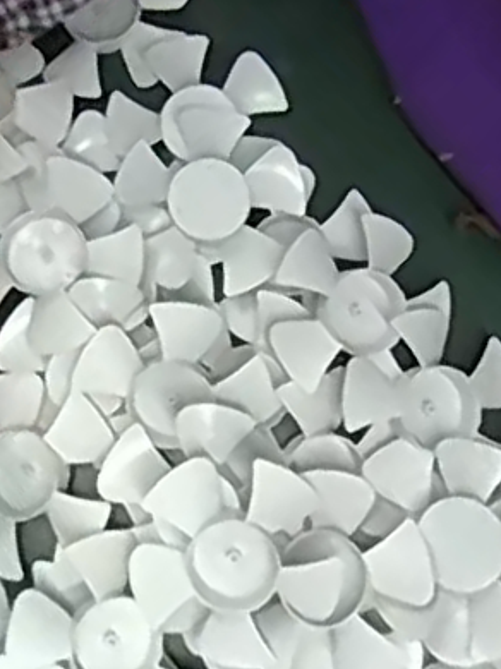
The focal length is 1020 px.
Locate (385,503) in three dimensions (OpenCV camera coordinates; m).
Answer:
(0.049, 0.060, 0.385)

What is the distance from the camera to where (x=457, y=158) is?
39.4cm

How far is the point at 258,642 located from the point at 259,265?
13.6 cm

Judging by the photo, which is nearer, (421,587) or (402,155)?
(421,587)

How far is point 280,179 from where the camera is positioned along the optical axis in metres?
0.395

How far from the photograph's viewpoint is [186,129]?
395 mm

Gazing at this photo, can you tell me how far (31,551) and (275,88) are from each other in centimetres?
20.6

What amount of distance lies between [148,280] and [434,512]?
0.445 feet

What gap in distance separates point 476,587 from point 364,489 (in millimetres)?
50

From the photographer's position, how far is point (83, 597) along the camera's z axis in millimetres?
384

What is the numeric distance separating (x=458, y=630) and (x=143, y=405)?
0.136 meters

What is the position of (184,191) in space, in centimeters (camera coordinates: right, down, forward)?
(-2.6, -5.6, 39.0)

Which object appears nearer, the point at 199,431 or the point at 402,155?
the point at 199,431

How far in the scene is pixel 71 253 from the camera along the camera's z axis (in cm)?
39.3

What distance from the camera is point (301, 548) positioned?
1.229 ft

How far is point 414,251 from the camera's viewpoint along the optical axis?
0.409m

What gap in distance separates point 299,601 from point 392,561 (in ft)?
0.118

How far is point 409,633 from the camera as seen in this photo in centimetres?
37.6

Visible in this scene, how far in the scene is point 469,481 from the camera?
38.6cm

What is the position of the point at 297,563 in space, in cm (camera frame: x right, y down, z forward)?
(1.6, 7.9, 37.1)
